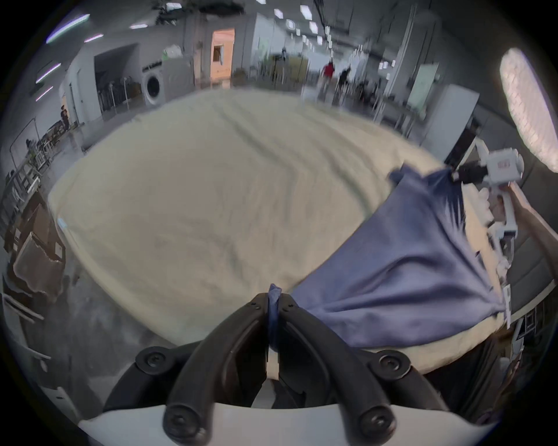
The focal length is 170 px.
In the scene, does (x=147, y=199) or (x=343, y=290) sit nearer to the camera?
(x=343, y=290)

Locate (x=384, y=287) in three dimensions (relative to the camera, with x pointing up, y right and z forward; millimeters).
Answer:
(-76, 125, 162)

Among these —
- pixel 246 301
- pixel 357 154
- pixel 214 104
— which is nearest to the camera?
pixel 246 301

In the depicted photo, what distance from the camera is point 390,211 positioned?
0.250m

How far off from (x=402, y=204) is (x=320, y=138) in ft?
0.851

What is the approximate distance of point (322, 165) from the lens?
302mm

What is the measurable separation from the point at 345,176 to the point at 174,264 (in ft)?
1.029

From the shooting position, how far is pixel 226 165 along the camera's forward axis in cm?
26.0

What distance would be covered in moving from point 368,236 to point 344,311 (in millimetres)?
114

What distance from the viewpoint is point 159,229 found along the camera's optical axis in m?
0.171

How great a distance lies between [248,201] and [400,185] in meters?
0.334

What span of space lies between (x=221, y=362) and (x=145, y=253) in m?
0.172

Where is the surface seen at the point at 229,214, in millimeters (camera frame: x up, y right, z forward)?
(12, -63, 201)

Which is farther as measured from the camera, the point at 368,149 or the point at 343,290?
the point at 368,149

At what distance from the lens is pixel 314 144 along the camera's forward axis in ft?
1.169

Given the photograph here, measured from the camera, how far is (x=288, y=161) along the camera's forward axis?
0.951 feet

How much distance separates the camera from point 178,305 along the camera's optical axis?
128 millimetres

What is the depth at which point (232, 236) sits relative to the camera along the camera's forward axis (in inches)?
7.20

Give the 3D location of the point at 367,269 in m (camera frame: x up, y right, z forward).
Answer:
(-0.054, 0.105, 0.174)

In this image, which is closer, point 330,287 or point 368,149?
point 330,287

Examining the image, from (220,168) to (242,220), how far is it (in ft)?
0.380

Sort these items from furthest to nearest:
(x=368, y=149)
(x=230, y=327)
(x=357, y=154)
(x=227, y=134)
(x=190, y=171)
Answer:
(x=368, y=149), (x=357, y=154), (x=227, y=134), (x=190, y=171), (x=230, y=327)

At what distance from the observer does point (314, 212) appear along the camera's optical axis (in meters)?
0.225
